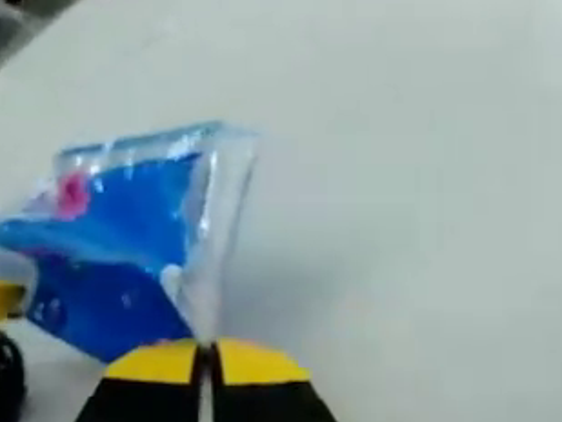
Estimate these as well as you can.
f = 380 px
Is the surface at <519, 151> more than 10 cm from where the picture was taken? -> yes
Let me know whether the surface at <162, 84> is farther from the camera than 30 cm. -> yes
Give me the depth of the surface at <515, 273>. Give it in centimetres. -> I'd say 15.0 cm.
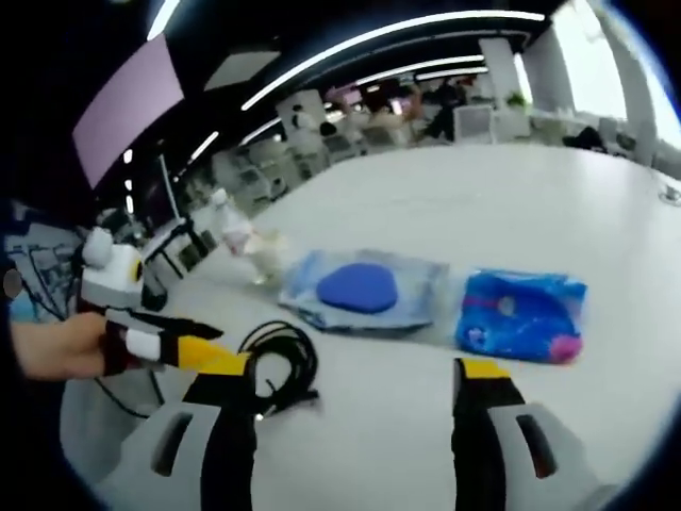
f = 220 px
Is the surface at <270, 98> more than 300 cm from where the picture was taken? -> yes
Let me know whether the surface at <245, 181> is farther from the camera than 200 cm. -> yes
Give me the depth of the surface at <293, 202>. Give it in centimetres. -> I'd say 76.7 cm.
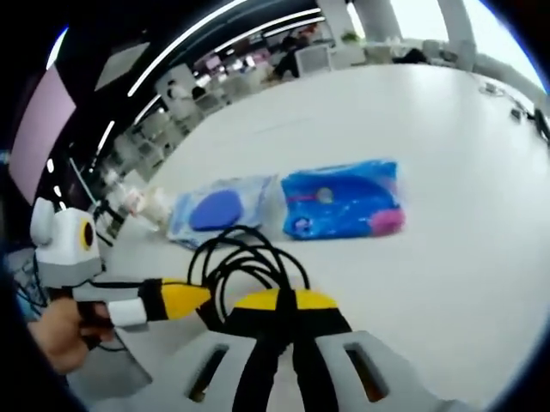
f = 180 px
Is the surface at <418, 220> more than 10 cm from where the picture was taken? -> yes
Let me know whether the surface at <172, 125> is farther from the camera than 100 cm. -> yes
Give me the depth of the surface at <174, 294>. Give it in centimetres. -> I'd say 11.6 cm.
